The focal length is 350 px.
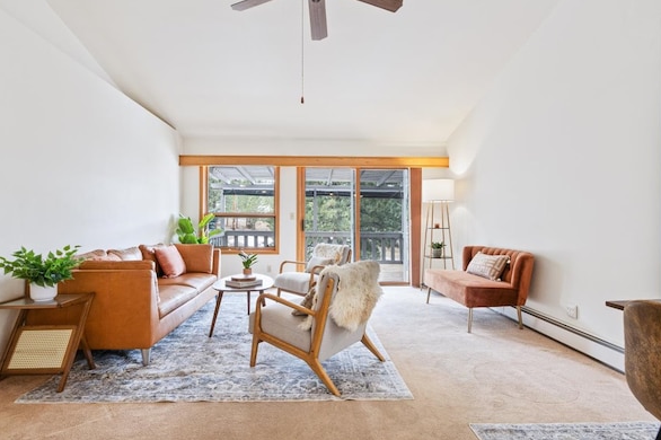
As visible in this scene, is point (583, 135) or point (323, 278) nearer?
point (323, 278)

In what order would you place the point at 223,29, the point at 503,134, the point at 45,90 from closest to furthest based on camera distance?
the point at 45,90 < the point at 223,29 < the point at 503,134

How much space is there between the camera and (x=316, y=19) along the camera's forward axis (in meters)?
2.41

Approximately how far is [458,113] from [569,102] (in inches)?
78.7

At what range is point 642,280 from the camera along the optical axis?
2.52 m

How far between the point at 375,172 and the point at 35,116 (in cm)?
458

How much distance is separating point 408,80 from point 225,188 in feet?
11.4

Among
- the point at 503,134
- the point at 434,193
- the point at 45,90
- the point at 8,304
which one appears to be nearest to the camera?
the point at 8,304

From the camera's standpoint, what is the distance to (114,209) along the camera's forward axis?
12.5 feet

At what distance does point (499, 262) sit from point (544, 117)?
61.2 inches

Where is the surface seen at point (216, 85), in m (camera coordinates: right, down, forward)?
(-1.46, -1.72, 4.36)

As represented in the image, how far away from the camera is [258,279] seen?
371 centimetres

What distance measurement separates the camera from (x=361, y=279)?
246 centimetres

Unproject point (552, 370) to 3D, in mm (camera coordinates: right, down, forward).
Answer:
(1676, 1138, 2694)

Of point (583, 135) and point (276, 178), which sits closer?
point (583, 135)

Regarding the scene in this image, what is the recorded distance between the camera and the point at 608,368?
2725 mm

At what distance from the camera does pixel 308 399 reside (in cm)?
218

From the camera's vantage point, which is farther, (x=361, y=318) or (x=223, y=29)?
(x=223, y=29)

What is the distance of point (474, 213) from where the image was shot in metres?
5.06

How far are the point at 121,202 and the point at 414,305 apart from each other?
151 inches

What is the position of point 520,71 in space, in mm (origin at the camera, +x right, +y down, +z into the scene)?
(2086, -1632, 3836)

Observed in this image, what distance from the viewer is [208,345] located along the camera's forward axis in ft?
9.99

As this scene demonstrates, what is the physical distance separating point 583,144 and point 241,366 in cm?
336
